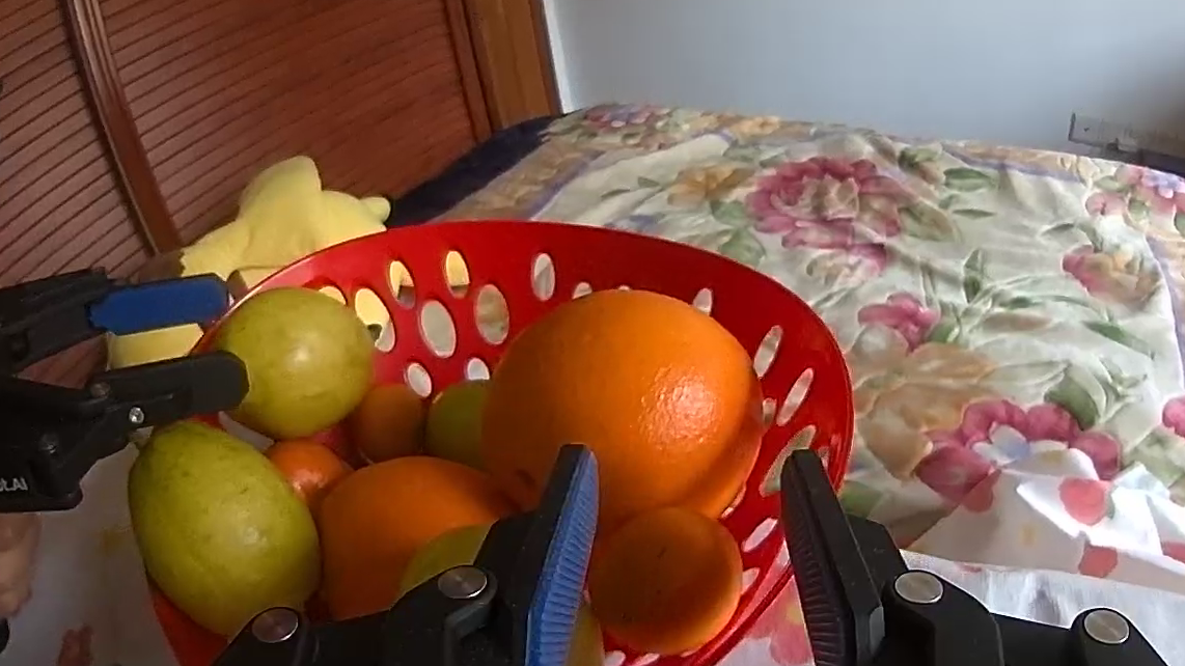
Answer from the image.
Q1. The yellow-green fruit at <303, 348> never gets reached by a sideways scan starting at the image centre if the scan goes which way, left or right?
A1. Right.

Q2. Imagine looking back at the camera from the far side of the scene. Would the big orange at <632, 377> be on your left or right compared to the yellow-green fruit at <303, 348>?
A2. Left.

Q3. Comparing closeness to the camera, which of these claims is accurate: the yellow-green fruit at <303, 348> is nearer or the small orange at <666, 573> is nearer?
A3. The small orange is nearer.

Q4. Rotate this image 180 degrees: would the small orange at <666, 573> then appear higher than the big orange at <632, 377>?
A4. Yes.

